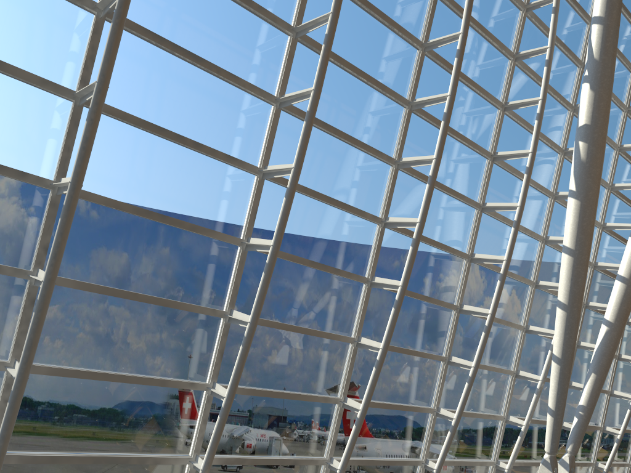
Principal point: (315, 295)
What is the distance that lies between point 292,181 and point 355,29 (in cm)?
344

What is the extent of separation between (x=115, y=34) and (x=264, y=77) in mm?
2740

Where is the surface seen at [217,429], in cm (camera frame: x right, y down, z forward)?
(-140, 191, 772)

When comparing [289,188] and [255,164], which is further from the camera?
[255,164]

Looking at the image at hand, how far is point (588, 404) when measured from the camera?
1229 cm

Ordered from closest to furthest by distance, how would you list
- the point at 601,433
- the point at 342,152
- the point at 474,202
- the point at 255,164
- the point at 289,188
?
the point at 289,188, the point at 255,164, the point at 342,152, the point at 474,202, the point at 601,433

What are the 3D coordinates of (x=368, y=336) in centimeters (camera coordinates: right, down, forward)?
(99, 77, 1013)

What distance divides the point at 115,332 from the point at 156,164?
2.34m

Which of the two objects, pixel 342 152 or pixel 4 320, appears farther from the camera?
pixel 342 152

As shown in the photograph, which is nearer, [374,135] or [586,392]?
[374,135]

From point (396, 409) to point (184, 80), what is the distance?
7012 mm

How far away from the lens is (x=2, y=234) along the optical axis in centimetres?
633

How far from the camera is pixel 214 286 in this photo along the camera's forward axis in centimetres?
807

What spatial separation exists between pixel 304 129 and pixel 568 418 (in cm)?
1206

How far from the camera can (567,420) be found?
15.2m

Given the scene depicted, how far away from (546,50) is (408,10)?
3386 millimetres

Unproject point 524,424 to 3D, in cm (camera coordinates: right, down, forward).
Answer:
(489, 301, 1271)

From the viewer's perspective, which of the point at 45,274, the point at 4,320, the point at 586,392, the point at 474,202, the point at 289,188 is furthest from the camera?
the point at 586,392

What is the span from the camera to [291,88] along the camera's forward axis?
848 centimetres

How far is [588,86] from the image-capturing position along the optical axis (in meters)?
10.8

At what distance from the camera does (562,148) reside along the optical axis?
524 inches

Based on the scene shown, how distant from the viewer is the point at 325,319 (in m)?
9.45

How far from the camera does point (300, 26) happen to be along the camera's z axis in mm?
8110
